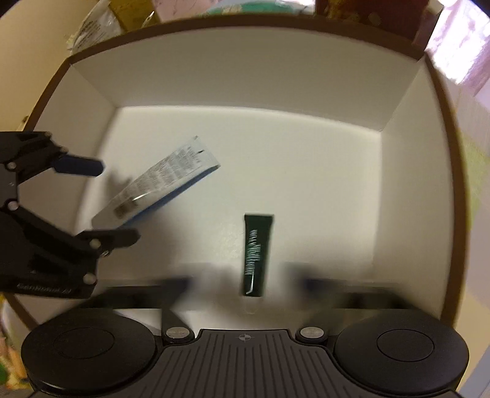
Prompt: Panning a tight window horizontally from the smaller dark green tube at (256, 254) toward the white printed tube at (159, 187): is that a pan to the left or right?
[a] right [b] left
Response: b

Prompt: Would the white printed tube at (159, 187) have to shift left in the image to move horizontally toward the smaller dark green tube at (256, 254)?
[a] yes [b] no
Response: b

